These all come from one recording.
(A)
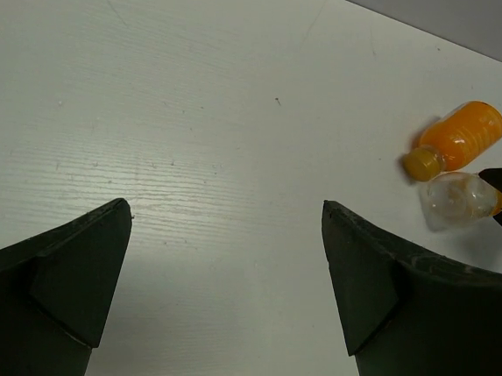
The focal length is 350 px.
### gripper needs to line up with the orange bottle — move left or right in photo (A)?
right

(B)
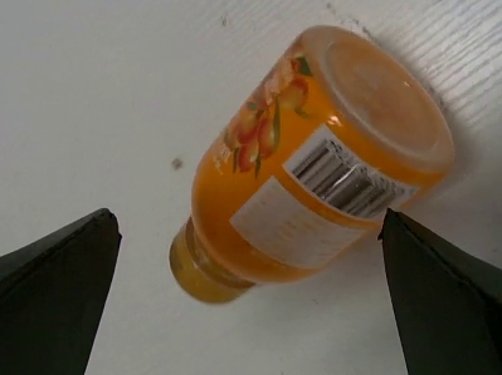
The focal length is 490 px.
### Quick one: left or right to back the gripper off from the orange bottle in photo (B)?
left

